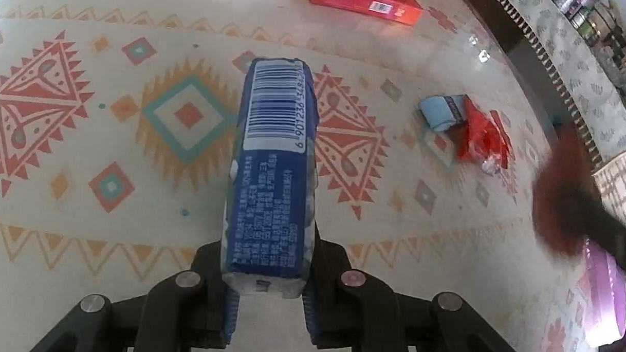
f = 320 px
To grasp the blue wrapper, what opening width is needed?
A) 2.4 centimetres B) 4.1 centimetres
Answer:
A) 2.4 centimetres
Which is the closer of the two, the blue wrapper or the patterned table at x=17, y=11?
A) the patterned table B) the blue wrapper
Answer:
B) the blue wrapper
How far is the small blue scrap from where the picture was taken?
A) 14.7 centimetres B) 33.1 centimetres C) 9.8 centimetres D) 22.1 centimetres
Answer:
D) 22.1 centimetres
